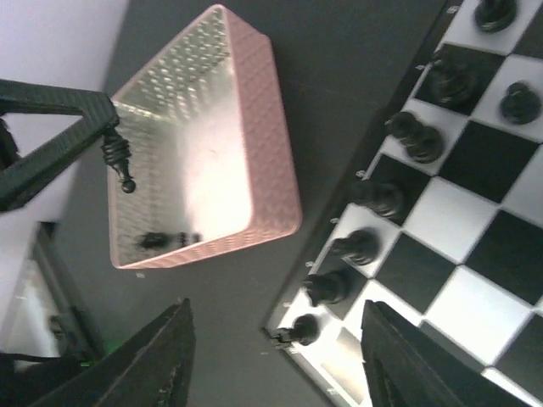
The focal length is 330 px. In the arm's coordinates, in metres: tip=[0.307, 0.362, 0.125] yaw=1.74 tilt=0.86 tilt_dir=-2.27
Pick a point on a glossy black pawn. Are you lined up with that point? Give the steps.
Glossy black pawn: pixel (495, 16)
Spot straight below the gripper: (392, 293)
Offset right in the picture ≈ 0.059 m
Offset up in the picture ≈ 0.125 m
Picture right, in the arm's axes = (cos(yaw), sin(yaw)) = (cos(1.74), sin(1.74)) = (-0.168, 0.986)
Picture up, in the arm's axes = (-sin(yaw), cos(yaw)) = (-0.986, -0.168)
Move = offset right × picture right + offset up × picture up = 0.059 × (-0.168, 0.986) + 0.125 × (-0.986, -0.168) = (-0.133, 0.037) m
Target = tip + move = (0.307, 0.362) + (-0.133, 0.037) = (0.174, 0.399) m
Length of the move = √((-0.133)² + 0.037²) = 0.138 m
Lined up (within 0.02 m)? 0.138 ≥ 0.02, so no
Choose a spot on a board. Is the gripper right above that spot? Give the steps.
Board: pixel (456, 266)
Spot straight below the gripper: (392, 293)
Offset right in the picture ≈ 0.032 m
Offset up in the picture ≈ 0.014 m
Picture right, in the arm's axes = (cos(yaw), sin(yaw)) = (cos(1.74), sin(1.74)) = (-0.168, 0.986)
Picture up, in the arm's axes = (-sin(yaw), cos(yaw)) = (-0.986, -0.168)
Move = offset right × picture right + offset up × picture up = 0.032 × (-0.168, 0.986) + 0.014 × (-0.986, -0.168) = (-0.019, 0.029) m
Target = tip + move = (0.307, 0.362) + (-0.019, 0.029) = (0.288, 0.391) m
Length of the move = √((-0.019)² + 0.029²) = 0.035 m
Lined up (within 0.02 m)? 0.035 ≥ 0.02, so no
